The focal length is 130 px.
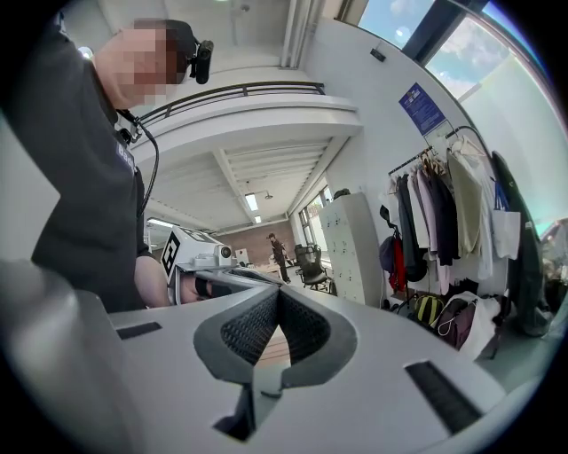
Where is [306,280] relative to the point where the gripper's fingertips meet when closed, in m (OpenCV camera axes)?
(0.556, 1.222, 2.639)

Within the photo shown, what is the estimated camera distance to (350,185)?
6.883ft

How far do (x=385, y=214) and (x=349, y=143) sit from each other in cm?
131.1

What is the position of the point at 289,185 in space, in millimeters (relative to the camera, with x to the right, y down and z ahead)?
(232, -988, 3581)

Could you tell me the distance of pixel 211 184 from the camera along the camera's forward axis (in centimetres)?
255.1

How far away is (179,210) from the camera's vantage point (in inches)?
124.25

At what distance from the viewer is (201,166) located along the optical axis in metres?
1.940

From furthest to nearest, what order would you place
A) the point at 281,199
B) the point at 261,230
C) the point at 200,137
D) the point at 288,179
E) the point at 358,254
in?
the point at 261,230, the point at 281,199, the point at 288,179, the point at 358,254, the point at 200,137

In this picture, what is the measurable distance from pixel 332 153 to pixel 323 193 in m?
1.437

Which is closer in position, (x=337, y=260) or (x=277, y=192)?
(x=337, y=260)

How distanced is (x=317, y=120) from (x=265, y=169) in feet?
4.644

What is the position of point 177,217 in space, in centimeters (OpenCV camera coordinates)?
(-291.8, -11.8, 321.6)

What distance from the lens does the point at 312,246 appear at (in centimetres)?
325.0

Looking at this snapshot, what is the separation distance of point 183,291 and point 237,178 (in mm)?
2763

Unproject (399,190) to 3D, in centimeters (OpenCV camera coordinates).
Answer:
(102.7, -27.5, 92.6)

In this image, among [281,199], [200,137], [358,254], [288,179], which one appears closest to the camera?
[200,137]

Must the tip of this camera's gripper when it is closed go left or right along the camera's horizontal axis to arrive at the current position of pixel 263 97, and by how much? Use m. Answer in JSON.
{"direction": "left", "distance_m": 0.204}

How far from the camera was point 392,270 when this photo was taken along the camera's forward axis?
113.3cm

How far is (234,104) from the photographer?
117.0 cm

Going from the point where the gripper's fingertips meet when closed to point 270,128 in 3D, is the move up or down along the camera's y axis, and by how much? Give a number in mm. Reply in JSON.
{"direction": "up", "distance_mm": 1106}

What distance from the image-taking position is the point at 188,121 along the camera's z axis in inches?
43.76

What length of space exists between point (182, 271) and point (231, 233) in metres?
5.774

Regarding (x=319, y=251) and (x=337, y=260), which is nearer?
(x=337, y=260)

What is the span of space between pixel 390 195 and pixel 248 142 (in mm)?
1671

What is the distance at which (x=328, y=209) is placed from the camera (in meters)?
2.143

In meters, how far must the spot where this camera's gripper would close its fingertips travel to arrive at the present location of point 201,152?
1.801

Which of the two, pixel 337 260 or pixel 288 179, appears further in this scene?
pixel 288 179
